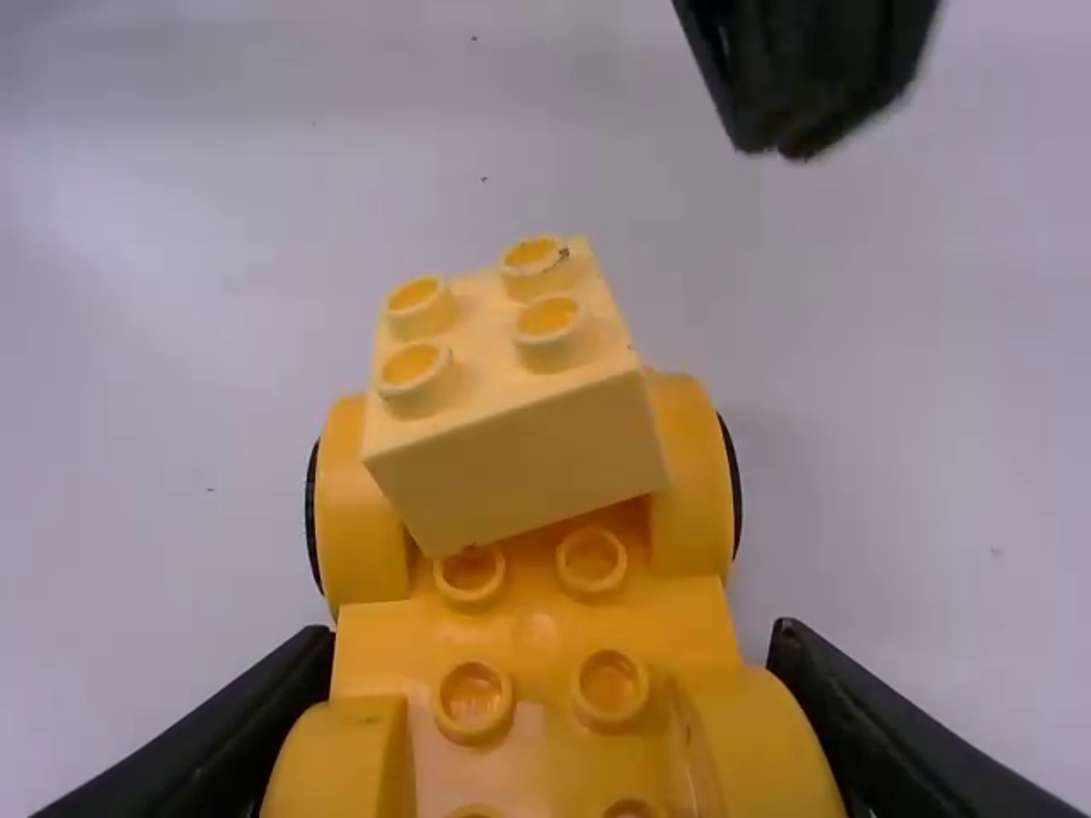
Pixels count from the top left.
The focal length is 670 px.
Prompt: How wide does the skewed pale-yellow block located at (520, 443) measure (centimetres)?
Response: 3.2 cm

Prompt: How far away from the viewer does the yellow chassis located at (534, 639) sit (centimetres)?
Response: 8.4 cm

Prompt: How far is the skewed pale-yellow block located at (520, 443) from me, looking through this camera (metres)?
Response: 0.076 m

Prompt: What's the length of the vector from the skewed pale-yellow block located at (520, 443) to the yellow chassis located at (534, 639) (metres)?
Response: 0.027 m

